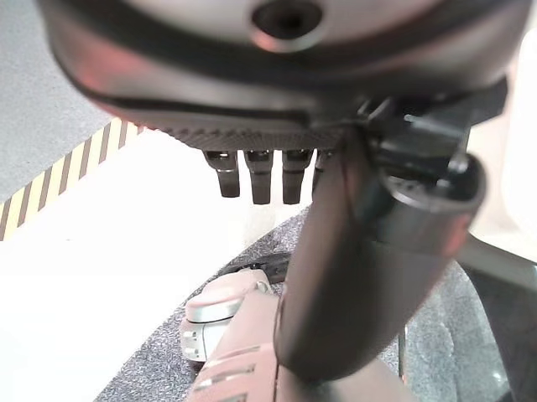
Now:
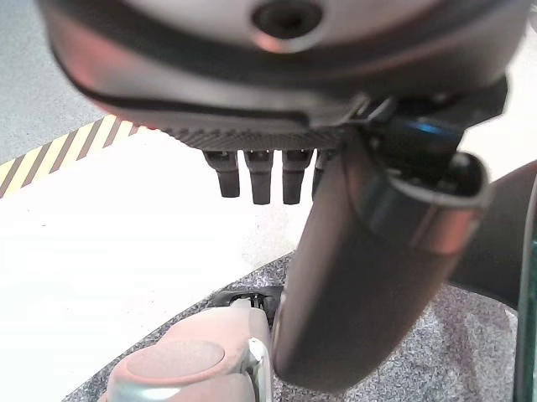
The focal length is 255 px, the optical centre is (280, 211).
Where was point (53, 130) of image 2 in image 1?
[72, 138]
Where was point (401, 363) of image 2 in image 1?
hidden
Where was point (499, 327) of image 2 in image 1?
hidden
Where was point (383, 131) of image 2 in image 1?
on the gripper
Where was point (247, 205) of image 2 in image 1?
hidden
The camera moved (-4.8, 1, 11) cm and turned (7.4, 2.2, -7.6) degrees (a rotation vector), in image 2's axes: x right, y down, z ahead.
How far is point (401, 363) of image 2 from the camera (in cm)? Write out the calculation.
Same point in image 1: hidden, so can't triangulate
Depth by eye ≈ 46.0 cm
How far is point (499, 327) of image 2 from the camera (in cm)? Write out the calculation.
Same point in image 1: hidden, so can't triangulate
Depth by eye ≈ 49.9 cm
